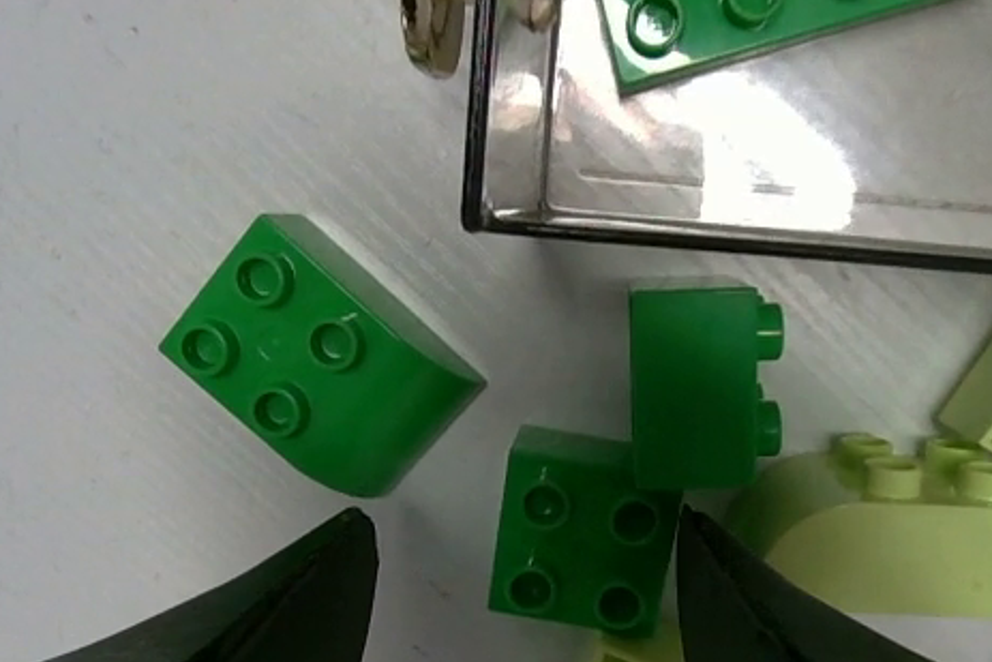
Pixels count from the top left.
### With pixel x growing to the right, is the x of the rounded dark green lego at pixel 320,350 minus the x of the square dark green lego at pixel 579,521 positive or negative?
negative

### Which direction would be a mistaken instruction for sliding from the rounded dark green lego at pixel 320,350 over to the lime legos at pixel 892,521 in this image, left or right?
left

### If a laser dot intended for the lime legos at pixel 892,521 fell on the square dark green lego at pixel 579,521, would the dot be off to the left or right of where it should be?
left

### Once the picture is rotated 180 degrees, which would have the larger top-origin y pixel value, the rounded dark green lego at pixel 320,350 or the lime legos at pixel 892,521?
the rounded dark green lego

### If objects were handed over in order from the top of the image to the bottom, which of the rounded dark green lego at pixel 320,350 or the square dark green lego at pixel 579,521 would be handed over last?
the square dark green lego

